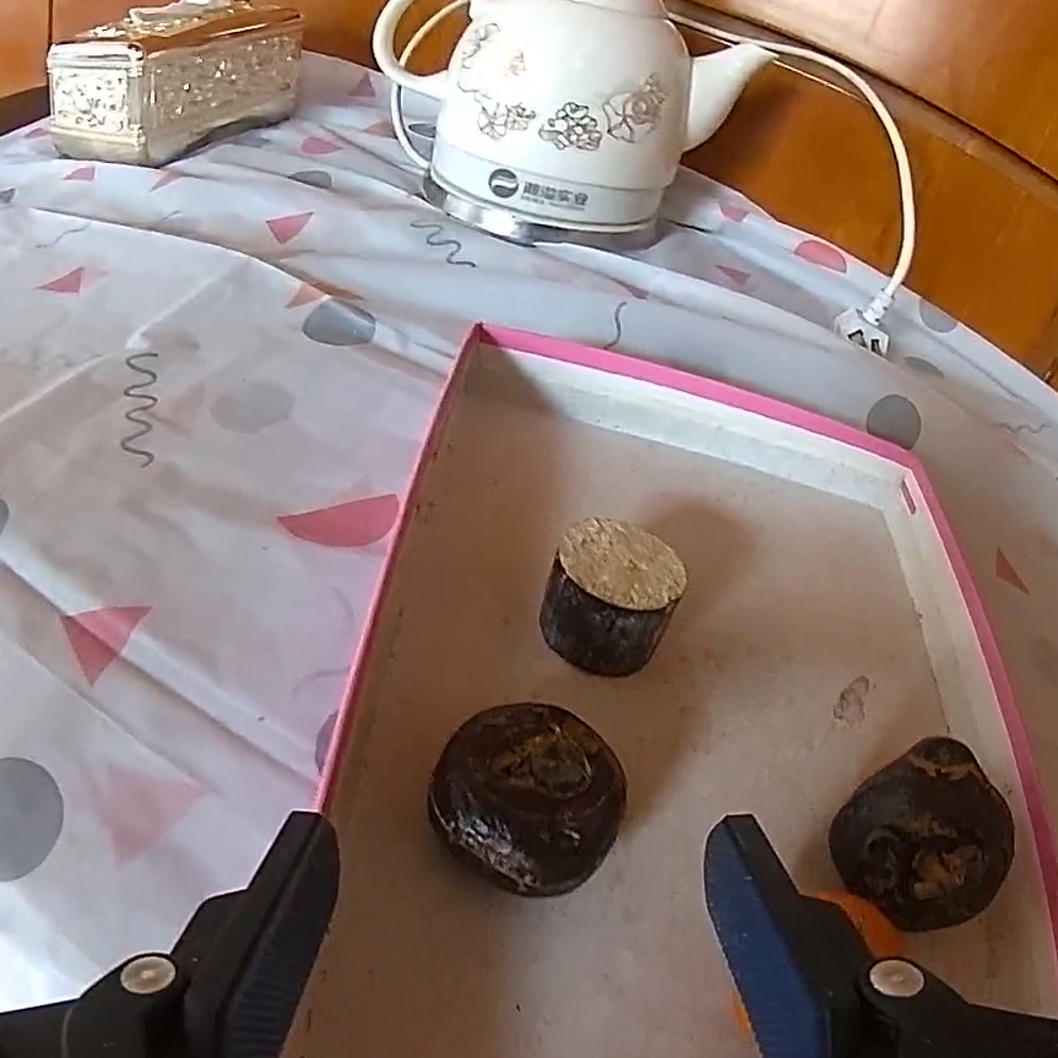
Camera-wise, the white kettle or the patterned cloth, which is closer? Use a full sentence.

Measured from the camera, the closer of the white kettle and the patterned cloth is the patterned cloth.

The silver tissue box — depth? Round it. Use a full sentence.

The camera is separated from the silver tissue box by 14 in.

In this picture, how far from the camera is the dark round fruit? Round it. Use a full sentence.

Looking through the camera, the dark round fruit is about 6 in away.

